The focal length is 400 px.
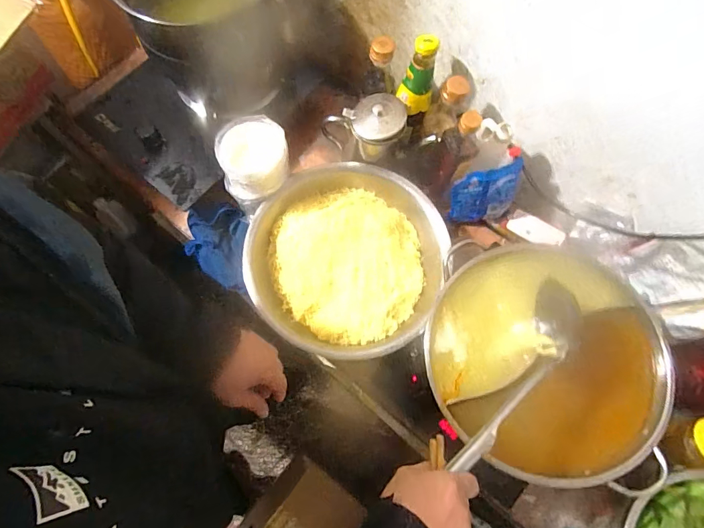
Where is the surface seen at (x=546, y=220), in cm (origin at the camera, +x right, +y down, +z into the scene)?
(37.7, -8.6, 82.4)

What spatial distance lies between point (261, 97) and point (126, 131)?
279 mm

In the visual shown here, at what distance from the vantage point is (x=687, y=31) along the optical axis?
51.3 cm

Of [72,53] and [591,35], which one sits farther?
[72,53]

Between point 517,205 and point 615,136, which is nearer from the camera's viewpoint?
point 615,136

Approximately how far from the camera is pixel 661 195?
0.667 metres

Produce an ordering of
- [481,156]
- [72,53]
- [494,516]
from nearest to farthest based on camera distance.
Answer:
[481,156]
[494,516]
[72,53]

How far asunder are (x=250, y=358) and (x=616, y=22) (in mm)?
617

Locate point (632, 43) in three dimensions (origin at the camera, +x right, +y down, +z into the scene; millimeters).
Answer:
(357, -282, 550)

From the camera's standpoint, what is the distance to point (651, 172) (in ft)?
2.153

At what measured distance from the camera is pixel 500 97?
2.363 feet

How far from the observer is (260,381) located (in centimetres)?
46.5

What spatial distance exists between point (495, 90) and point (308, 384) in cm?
107.0

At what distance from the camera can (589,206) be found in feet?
2.523

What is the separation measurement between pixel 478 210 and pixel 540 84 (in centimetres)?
23.2

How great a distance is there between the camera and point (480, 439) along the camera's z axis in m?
0.473

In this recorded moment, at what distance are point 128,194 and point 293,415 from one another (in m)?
0.949

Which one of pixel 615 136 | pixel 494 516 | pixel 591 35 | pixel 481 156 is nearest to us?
pixel 591 35

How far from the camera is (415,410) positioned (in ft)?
2.314

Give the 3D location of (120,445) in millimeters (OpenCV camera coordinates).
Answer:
(-171, 133, 285)

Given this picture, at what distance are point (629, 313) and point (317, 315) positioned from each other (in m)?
0.494

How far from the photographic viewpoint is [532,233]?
0.840 meters

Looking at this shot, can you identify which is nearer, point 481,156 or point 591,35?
point 591,35
